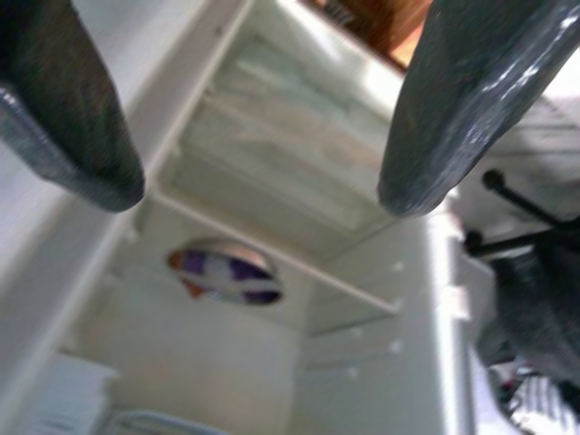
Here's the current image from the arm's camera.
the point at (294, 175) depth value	614 millimeters
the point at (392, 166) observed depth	90 millimeters
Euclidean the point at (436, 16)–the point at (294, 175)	544 millimeters
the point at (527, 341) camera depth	861 millimeters
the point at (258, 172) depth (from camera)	625 millimeters
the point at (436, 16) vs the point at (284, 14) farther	The point at (284, 14)
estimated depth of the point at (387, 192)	94 millimeters
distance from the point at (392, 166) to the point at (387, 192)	7 millimeters
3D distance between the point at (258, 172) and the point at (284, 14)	255 millimeters
